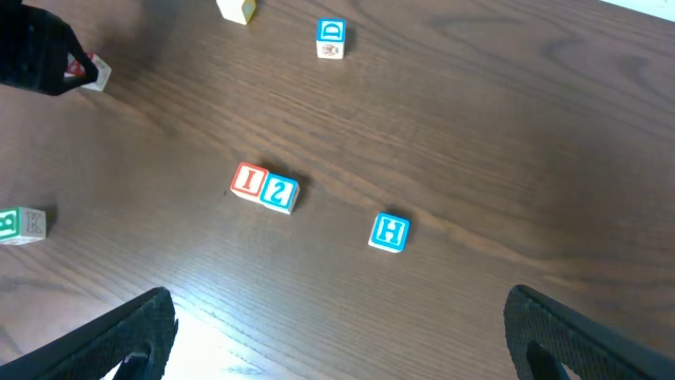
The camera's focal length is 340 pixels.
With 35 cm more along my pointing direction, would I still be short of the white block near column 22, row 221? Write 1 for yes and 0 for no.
0
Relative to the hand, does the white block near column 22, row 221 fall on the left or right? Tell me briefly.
Left!
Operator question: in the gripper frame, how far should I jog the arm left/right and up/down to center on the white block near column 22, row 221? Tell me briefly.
Move 30.4 cm to the left and 9.4 cm down.
